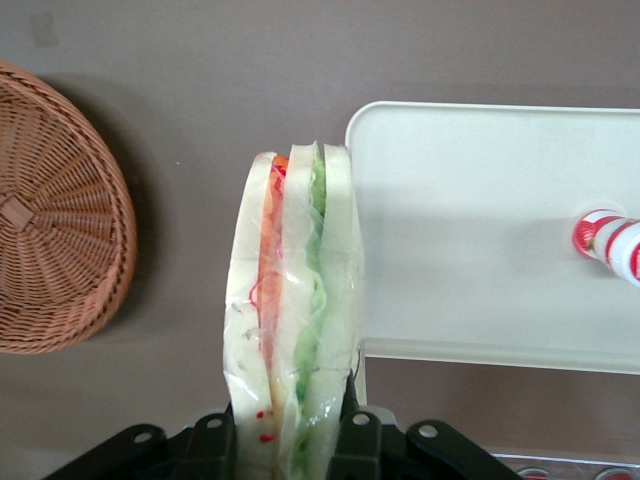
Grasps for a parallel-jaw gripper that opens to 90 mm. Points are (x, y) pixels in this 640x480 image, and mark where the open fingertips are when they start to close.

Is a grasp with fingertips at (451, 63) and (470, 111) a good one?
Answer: No

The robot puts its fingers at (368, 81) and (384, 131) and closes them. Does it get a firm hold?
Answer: Yes

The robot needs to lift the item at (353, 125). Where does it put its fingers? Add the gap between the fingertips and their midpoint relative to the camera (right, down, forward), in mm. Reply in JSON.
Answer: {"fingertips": [[402, 88], [411, 122]], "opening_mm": 32, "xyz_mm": [78, -130, 359]}

